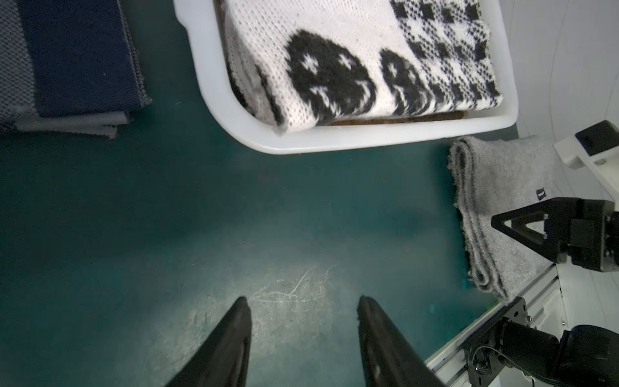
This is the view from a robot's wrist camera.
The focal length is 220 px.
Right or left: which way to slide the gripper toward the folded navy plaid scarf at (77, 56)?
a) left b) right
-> a
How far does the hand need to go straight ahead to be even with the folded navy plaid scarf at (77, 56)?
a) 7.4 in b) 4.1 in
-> b
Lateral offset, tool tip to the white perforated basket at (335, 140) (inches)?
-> 0.7 in to the right
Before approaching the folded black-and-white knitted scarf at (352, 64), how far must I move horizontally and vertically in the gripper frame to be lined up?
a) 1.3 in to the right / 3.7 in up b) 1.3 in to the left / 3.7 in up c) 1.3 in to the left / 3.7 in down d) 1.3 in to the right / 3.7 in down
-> a
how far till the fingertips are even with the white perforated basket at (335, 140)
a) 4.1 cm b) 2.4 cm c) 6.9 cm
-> c
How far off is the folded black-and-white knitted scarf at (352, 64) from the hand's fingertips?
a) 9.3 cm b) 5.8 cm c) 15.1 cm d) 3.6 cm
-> c
